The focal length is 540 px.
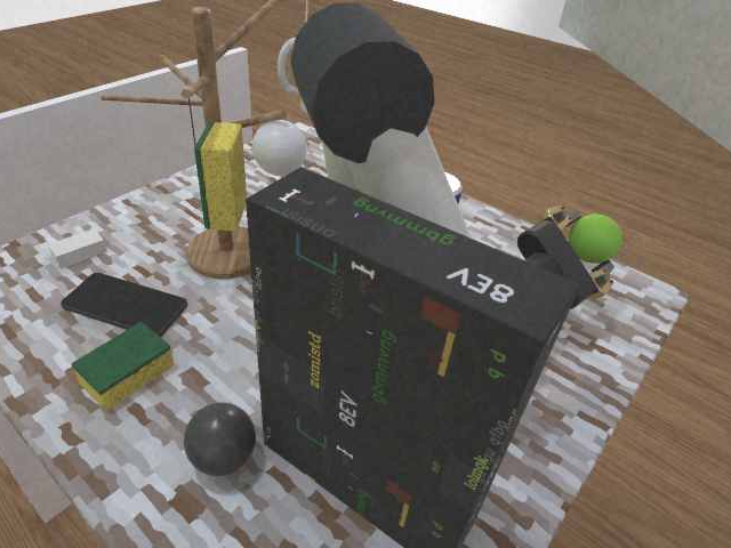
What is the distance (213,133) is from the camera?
59.4cm

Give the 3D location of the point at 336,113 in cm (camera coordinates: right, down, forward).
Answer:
(-2.4, -12.9, 43.4)

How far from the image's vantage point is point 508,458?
0.55 meters

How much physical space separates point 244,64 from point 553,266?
33.09 inches

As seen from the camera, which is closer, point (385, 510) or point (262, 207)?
point (262, 207)

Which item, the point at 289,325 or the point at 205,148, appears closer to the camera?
the point at 289,325

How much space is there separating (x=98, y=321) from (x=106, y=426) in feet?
0.52

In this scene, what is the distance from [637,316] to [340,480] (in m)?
0.48

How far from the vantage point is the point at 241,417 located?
494 millimetres

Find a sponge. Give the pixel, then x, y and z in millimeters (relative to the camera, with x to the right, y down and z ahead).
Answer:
(222,175), at (-158, -109, 584)

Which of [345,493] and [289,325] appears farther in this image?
[345,493]

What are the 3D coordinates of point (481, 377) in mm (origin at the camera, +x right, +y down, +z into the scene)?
(66, 59, 312)

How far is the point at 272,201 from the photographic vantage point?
35.2 centimetres

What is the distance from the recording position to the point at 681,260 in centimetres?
238.7

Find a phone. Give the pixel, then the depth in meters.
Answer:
(123,303), 0.663 meters

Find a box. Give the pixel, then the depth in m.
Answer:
[393, 353], 0.346 m

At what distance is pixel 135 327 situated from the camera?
23.59 inches

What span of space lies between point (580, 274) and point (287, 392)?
1.229 feet

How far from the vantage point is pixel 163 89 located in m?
1.02

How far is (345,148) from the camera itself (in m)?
0.46

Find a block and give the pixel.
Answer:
(77, 248)
